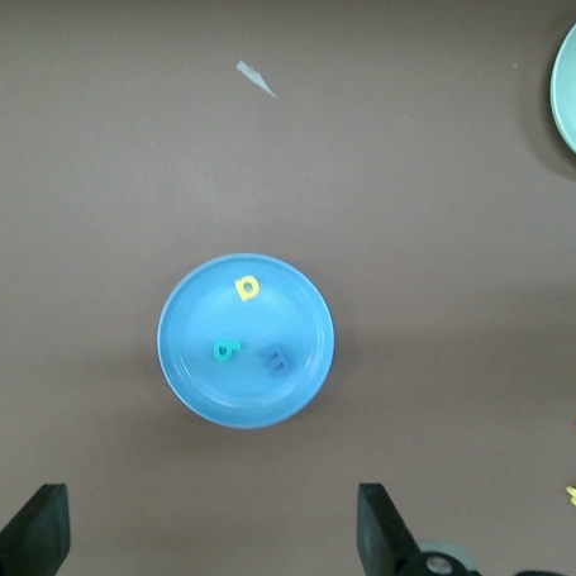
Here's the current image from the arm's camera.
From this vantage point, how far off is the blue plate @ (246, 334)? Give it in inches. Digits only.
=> 22.4
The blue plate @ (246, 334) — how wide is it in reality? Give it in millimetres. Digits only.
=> 197
